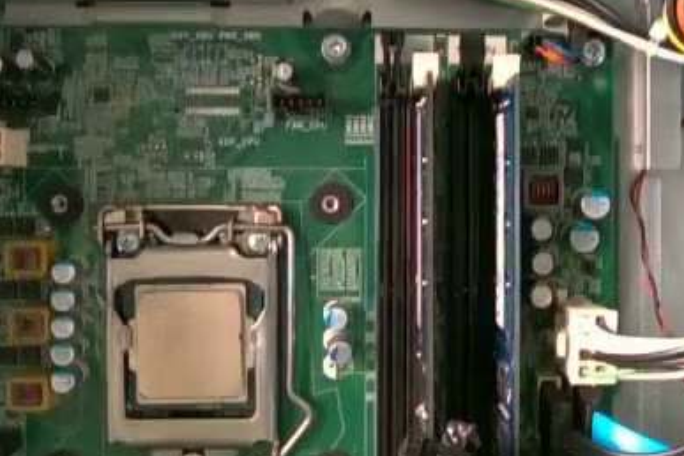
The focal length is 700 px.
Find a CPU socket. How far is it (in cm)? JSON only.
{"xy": [195, 326], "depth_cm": 19.0}
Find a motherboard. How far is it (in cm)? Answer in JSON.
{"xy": [165, 276], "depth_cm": 19.0}
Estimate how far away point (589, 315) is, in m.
0.177
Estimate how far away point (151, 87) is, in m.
0.196
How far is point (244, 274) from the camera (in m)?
0.191
